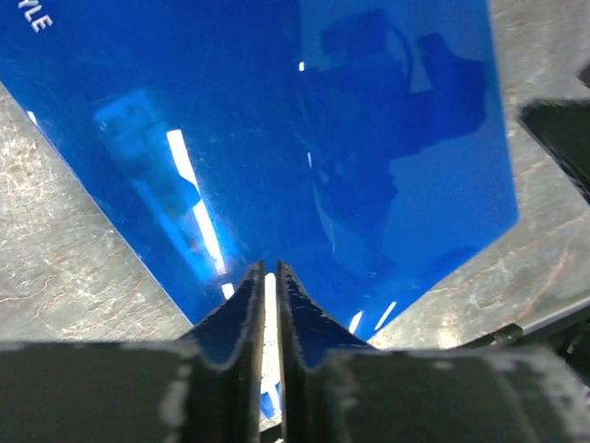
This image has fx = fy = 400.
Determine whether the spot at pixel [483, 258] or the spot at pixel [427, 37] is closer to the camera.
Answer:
The spot at pixel [427, 37].
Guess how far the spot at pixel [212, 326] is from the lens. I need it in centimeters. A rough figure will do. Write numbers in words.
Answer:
Nine centimetres.
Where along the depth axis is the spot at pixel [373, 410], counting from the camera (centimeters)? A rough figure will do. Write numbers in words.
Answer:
Three centimetres.
